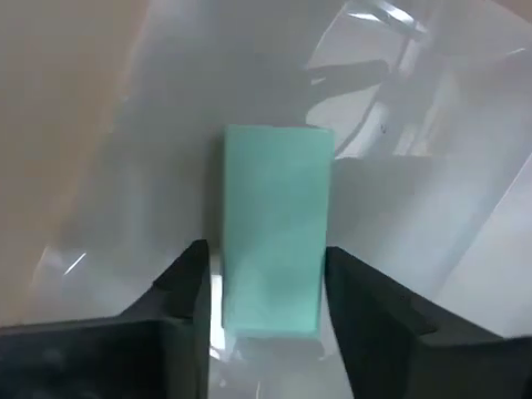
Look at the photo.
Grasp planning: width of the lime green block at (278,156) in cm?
2.8
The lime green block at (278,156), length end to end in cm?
6.1
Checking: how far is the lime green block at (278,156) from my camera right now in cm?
9.8
